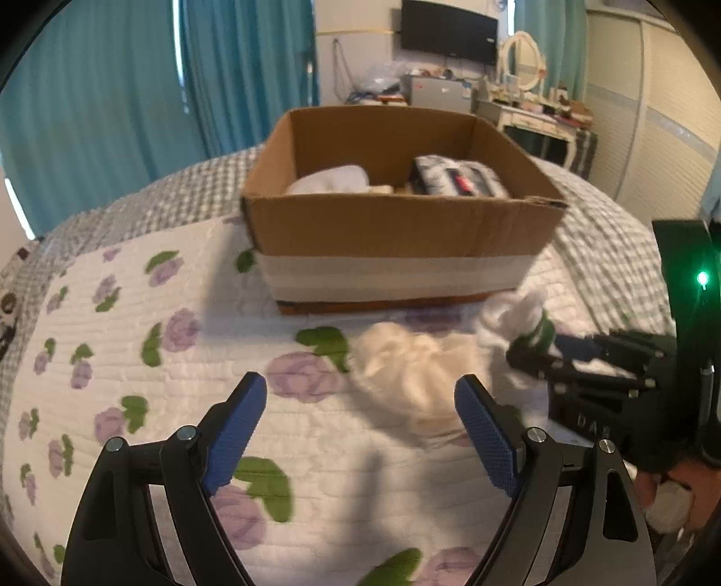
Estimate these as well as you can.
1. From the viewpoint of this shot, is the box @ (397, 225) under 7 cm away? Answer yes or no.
no
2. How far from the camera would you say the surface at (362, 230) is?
15.2 cm
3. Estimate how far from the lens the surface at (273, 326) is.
21.0 cm
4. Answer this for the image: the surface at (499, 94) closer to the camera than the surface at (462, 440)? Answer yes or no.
no
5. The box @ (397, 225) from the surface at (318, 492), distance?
16.0 cm
